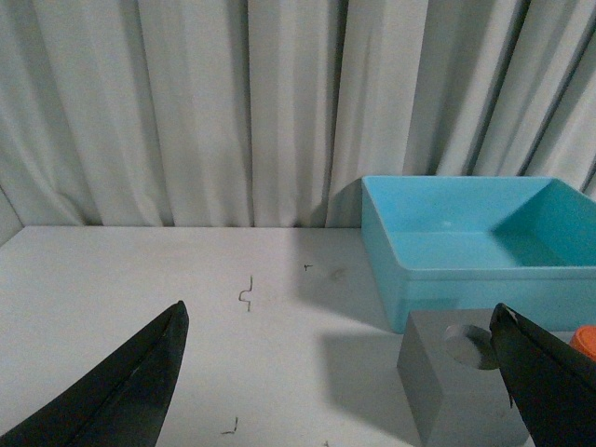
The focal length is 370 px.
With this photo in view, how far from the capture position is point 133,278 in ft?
1.72

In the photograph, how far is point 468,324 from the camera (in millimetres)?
341

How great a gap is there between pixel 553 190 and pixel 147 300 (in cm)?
62.8

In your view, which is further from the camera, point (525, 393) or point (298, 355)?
point (298, 355)

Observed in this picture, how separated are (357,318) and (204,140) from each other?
32.8 cm

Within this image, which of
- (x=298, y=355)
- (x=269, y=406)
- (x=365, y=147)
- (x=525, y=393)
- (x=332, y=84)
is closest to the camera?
(x=525, y=393)

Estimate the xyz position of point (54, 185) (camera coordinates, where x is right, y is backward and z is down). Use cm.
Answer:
(-39.0, -59.0, -6.9)

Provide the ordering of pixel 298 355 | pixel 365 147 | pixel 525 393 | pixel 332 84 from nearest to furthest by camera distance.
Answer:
pixel 525 393 < pixel 298 355 < pixel 332 84 < pixel 365 147

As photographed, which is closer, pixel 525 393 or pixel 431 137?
pixel 525 393

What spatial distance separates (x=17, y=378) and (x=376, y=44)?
55.6cm

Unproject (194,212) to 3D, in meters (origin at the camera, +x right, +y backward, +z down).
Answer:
(-0.173, -0.619, -0.027)

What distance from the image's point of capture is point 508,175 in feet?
1.95

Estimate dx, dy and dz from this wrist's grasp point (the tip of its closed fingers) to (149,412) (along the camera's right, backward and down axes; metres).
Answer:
(-0.041, 0.022, 0.018)

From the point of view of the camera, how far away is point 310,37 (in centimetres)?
46.5

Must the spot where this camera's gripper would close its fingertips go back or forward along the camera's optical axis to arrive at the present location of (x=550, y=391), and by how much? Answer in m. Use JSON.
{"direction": "back", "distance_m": 0.023}

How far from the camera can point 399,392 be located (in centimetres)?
37.3

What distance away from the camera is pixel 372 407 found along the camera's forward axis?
0.36 metres

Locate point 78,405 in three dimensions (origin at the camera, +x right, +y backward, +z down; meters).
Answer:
(-0.038, -0.064, 0.031)

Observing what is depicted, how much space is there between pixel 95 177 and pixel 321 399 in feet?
1.51

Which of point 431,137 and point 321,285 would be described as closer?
point 321,285

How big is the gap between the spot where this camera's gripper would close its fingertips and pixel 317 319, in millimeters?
370

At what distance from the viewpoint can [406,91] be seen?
1.651 ft

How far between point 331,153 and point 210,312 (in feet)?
0.94

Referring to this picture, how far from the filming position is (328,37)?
0.47 meters

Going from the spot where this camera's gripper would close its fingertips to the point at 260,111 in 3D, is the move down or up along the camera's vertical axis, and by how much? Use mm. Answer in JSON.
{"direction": "up", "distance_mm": 183}

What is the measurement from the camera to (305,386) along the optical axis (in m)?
0.38

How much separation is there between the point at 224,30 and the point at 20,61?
0.902 feet
